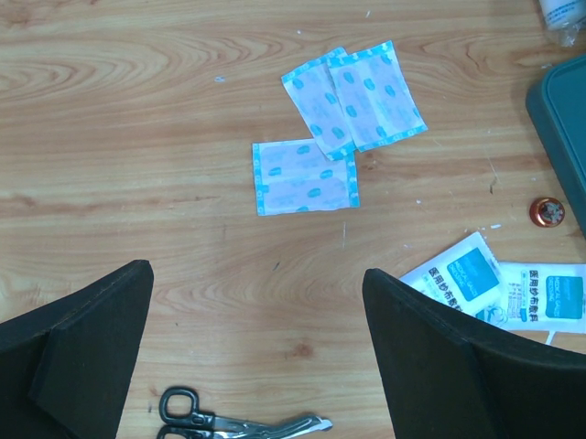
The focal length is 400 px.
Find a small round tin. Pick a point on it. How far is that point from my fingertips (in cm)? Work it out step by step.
Where the fingertips would meet: pixel (256, 272), depth: about 14.9 cm
Small round tin: pixel (546, 210), depth: about 33.3 cm
Forward = object depth - fingertip depth = 33.3 - 14.9 = 18.4 cm
Right of the fingertips: about 24.6 cm
Down from the fingertips: about -2.9 cm
Straight-line distance = sqrt(forward^2 + right^2 + down^2) = sqrt(18.4^2 + 24.6^2 + (-2.9)^2) = 30.9 cm
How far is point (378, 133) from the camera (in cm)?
34.0
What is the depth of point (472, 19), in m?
0.351
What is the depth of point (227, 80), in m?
0.349
